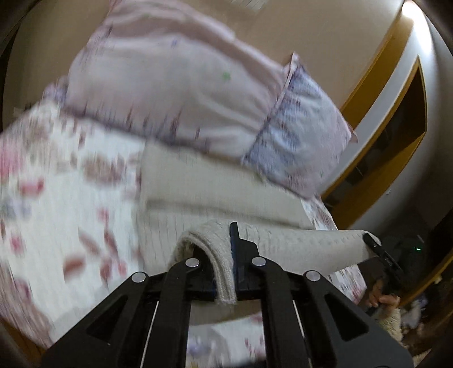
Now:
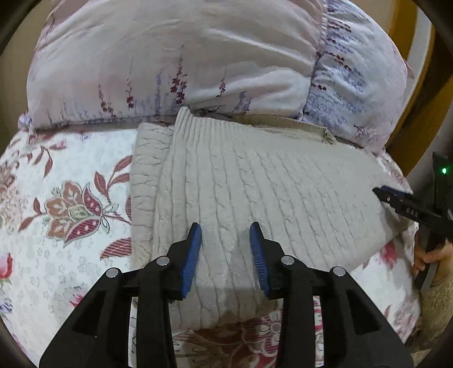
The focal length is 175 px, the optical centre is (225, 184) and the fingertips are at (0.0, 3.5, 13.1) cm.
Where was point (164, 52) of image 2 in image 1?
[174, 102]
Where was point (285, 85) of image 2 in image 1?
[235, 139]
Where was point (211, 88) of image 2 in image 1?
[192, 130]
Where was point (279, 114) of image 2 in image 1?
[226, 158]
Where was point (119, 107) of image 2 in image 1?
[137, 124]
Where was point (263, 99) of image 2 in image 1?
[218, 147]
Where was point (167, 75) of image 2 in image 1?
[171, 115]
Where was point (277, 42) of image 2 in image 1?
[237, 111]
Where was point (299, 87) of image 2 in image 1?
[245, 141]
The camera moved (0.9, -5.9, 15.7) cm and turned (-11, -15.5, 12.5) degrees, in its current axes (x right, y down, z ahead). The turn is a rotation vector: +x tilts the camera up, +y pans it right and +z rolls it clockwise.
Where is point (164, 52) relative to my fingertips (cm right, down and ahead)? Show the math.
Match in image 1: (174, 102)
Lens distortion: too large to triangulate
Depth by eye ≈ 14.6 cm
Right of the camera ≈ -6.8 cm
Down from the camera ≈ -14.7 cm
Offset = (right, down, depth) - fingertips = (-6.8, -14.7, 14.6) - (0.0, 3.5, 13.1) = (-6.8, -18.2, 1.5) cm
Between the fingers? no
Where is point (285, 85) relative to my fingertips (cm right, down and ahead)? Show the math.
Match in image 1: (235, 139)
Lens distortion: too large to triangulate
Depth by eye ≈ 22.3 cm
Right of the camera ≈ 9.0 cm
Down from the camera ≈ -15.0 cm
Offset = (right, down, depth) - fingertips = (9.0, -15.0, 22.3) - (0.0, 3.5, 13.1) = (9.0, -18.5, 9.2) cm
Between the fingers? no
